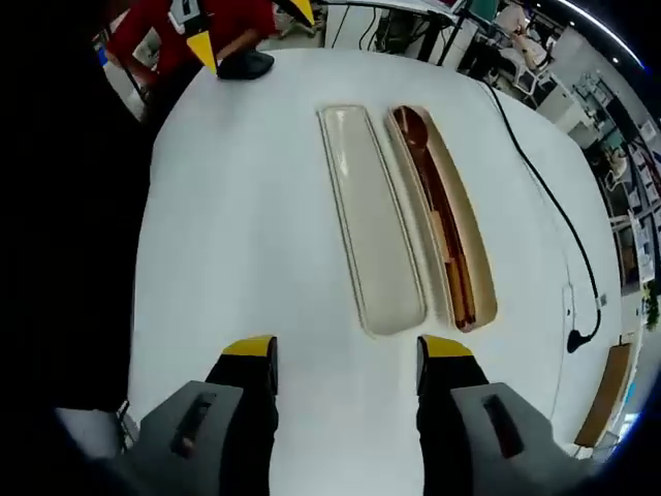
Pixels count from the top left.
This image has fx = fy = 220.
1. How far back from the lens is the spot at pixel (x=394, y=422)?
Roughly 13.3 cm
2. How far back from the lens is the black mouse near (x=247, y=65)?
Roughly 21.9 cm
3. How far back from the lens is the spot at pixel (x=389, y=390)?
Roughly 14.2 cm
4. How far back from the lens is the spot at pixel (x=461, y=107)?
Roughly 25.9 cm
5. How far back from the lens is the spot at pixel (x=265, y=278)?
Roughly 16.1 cm
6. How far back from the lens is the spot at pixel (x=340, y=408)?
Roughly 13.5 cm
